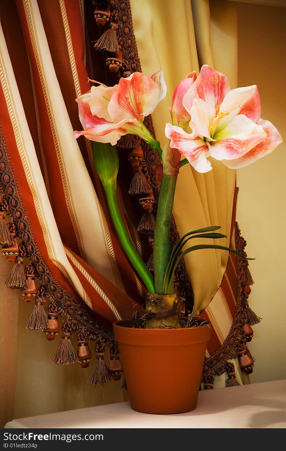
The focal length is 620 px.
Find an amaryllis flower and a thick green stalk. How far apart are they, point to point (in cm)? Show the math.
Amaryllis flower: at (222, 124), depth ≈ 91.4 cm
Thick green stalk: at (164, 215), depth ≈ 96.7 cm
Difference in the image plane ≈ 15.8 cm
Depth difference = 96.7 - 91.4 = 5.3 cm
Total distance = sqrt(difference in the image plane^2 + depth difference^2) = sqrt(15.8^2 + 5.3^2) = 16.7 cm
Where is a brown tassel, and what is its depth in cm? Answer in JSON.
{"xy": [138, 175], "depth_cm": 107.1}
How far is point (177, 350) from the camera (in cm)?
92.0
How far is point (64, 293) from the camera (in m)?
1.003
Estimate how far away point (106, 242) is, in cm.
105.0
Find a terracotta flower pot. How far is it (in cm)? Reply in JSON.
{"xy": [162, 365], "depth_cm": 91.8}
